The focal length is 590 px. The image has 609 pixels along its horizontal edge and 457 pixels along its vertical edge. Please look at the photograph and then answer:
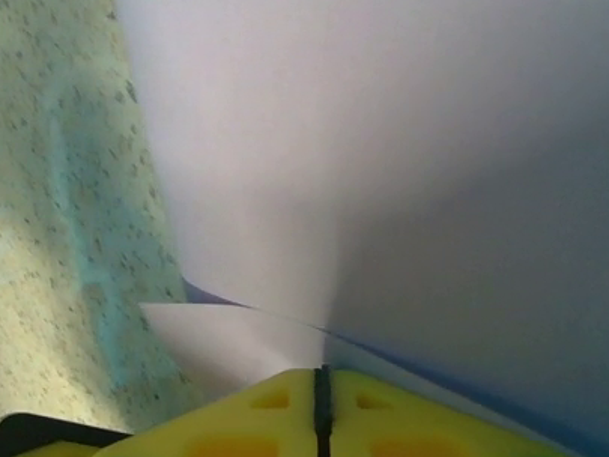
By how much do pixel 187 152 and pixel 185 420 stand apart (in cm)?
5.4

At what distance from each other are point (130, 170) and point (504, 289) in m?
0.091

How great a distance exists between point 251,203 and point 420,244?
34 mm

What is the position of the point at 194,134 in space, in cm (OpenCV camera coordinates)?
(-2.0, -1.7, 10.8)

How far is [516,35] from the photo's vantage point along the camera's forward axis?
0.060 meters

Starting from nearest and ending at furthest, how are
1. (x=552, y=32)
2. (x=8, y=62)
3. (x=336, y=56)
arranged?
(x=552, y=32)
(x=336, y=56)
(x=8, y=62)

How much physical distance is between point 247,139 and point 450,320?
4.3 cm

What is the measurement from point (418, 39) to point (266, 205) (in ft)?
0.132

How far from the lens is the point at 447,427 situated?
0.072 meters

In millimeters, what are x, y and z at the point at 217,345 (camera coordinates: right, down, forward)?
(-18, 24, 124)

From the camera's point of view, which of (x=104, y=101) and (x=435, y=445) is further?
(x=104, y=101)

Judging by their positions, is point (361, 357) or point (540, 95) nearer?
point (540, 95)

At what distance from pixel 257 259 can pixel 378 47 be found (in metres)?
0.046

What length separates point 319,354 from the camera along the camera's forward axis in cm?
10.0

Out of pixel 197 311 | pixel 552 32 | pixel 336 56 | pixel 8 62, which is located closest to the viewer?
pixel 552 32

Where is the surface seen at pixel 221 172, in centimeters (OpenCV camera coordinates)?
(-1.5, -1.0, 10.5)

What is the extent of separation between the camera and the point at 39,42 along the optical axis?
0.147 meters

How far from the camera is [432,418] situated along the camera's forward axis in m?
0.074

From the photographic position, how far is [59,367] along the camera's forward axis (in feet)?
0.706

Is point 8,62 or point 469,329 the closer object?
point 469,329

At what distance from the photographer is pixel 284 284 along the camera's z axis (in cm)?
10.1

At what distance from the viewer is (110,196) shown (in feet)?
0.472

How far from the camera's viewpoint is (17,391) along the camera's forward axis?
10.74 inches
